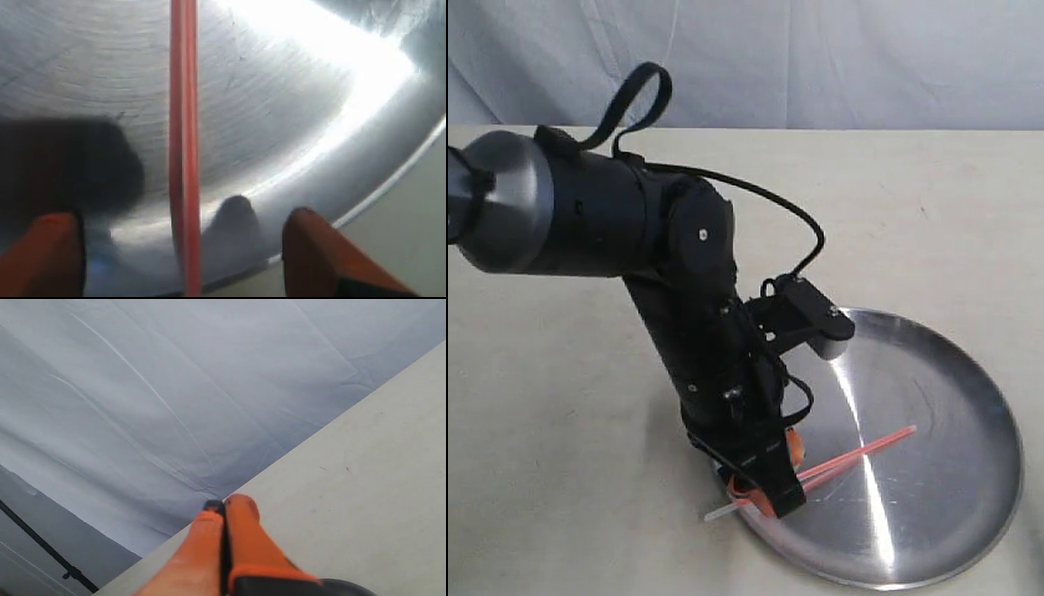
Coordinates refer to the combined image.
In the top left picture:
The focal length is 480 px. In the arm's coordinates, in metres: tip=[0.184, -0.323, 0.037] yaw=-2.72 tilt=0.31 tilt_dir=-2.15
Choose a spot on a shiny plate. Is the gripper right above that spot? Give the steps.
Shiny plate: at (20, 39)
Spot straight below the gripper: (162, 195)
Error right in the picture ≈ -0.040 m
Error up in the picture ≈ 0.048 m
Picture right, in the arm's axes = (cos(yaw), sin(yaw)) = (cos(-2.72), sin(-2.72)) = (-0.912, -0.409)
Picture up, in the arm's axes = (-sin(yaw), cos(yaw)) = (0.409, -0.912)
Move = error right × picture right + error up × picture up = -0.040 × (-0.912, -0.409) + 0.048 × (0.409, -0.912) = (0.056, -0.027) m
Target = tip + move = (0.184, -0.323) + (0.056, -0.027) = (0.240, -0.350) m
Length of the move = √(0.056² + (-0.027)²) = 0.062 m
Lined up (within 0.02 m)? 0.062 ≥ 0.02, so no
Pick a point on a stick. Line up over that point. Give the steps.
Stick: at (182, 97)
Spot straight below the gripper: (162, 195)
Error right in the picture ≈ 0.006 m
Error up in the picture ≈ 0.031 m
Picture right, in the arm's axes = (cos(yaw), sin(yaw)) = (cos(-2.72), sin(-2.72)) = (-0.912, -0.409)
Picture up, in the arm's axes = (-sin(yaw), cos(yaw)) = (0.409, -0.912)
Move = error right × picture right + error up × picture up = 0.006 × (-0.912, -0.409) + 0.031 × (0.409, -0.912) = (0.007, -0.031) m
Target = tip + move = (0.184, -0.323) + (0.007, -0.031) = (0.191, -0.354) m
Length of the move = √(0.007² + (-0.031)²) = 0.032 m
Lined up before moving (within 0.02 m)? 0.032 ≥ 0.02, so no
